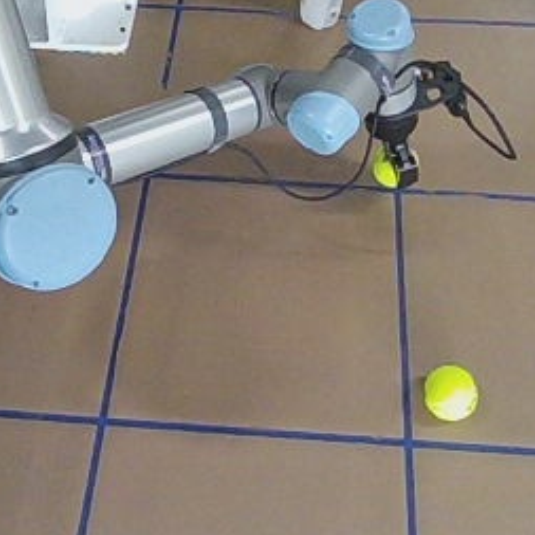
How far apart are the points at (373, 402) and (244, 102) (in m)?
0.431
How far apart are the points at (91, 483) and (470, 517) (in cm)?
47.0
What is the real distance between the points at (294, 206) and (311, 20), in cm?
39.3
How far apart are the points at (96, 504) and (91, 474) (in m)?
0.037
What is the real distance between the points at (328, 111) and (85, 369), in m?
0.490
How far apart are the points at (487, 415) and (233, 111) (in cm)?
51.9
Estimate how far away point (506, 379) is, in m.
1.057
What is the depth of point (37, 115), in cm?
66.9
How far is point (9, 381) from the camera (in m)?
1.057
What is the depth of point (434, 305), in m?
1.122
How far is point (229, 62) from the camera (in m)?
1.401
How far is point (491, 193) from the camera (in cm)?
123.9
